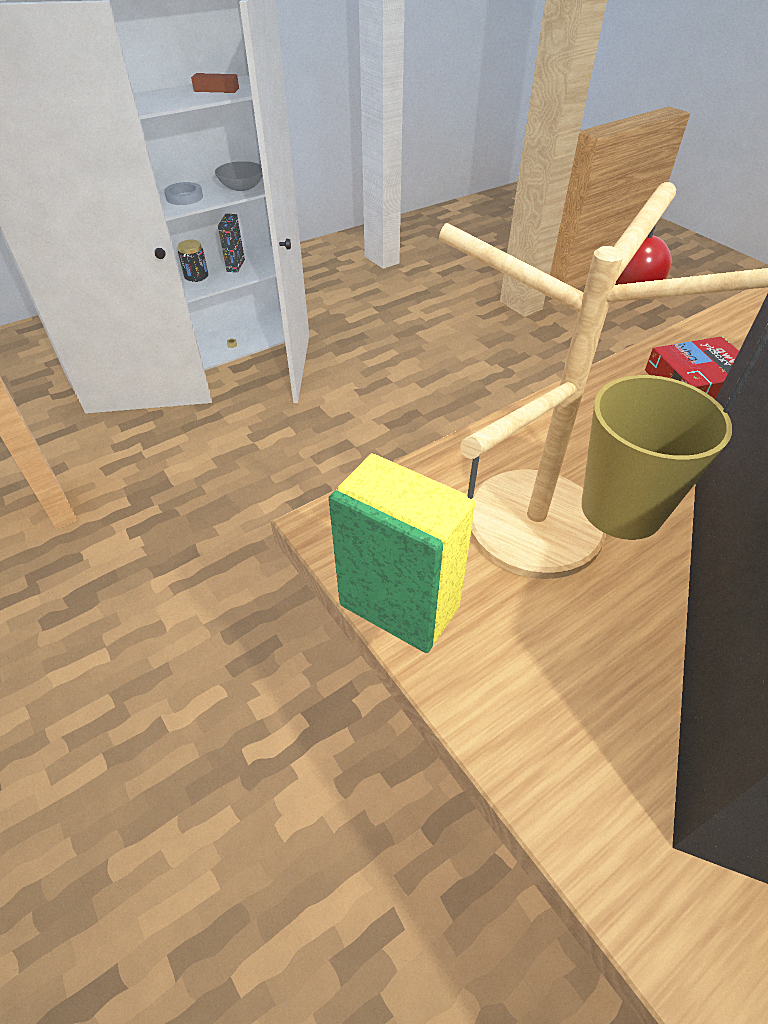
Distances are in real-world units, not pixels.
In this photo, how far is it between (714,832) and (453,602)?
0.175m

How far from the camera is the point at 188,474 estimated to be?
1761 millimetres

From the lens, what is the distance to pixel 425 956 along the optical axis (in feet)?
3.318

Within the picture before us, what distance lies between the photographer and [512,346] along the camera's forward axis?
219.5cm

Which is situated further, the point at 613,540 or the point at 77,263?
the point at 77,263

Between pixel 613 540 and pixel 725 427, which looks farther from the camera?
pixel 613 540

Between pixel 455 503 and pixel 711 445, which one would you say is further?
pixel 711 445

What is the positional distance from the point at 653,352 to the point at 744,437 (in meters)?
0.229

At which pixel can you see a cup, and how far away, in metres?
(640,476), 0.351 metres

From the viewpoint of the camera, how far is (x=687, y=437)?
0.387 metres

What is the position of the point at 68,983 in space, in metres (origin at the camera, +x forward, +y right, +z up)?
(0.988, -0.503, -0.751)

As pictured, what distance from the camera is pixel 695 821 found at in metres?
0.326

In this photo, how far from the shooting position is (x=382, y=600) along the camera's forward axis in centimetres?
32.5

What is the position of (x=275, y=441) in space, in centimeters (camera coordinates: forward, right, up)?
(185.6, -32.5, 21.1)

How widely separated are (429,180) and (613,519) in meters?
2.970

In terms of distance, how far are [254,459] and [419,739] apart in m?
0.938

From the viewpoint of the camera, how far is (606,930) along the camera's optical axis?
1.058ft

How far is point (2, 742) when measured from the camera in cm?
124.7
